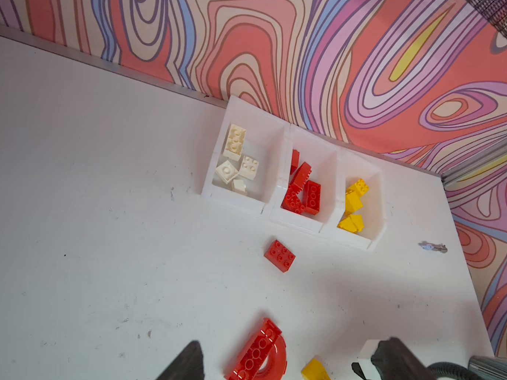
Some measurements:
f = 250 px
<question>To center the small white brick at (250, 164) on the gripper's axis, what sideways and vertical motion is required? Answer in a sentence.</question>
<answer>Move the gripper 7.6 cm to the left and 4.7 cm down.</answer>
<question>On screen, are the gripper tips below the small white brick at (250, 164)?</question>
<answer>Yes.</answer>
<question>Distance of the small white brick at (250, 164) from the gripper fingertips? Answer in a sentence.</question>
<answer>From the end effector fingertips to the small white brick at (250, 164) it is 41.8 cm.</answer>
